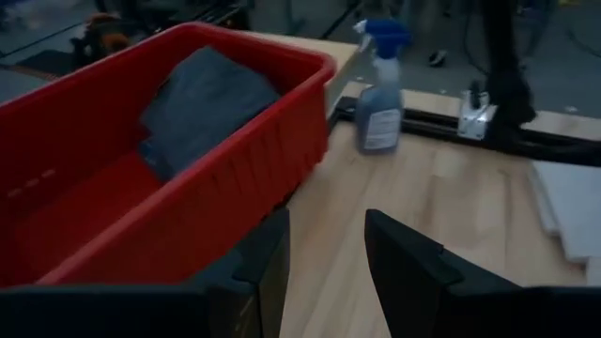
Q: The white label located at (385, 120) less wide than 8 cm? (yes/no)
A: yes
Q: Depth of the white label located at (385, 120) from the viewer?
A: 61.9 cm
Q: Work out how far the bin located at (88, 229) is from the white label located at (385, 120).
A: 59.7 cm
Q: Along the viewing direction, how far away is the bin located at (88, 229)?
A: 54.3 cm
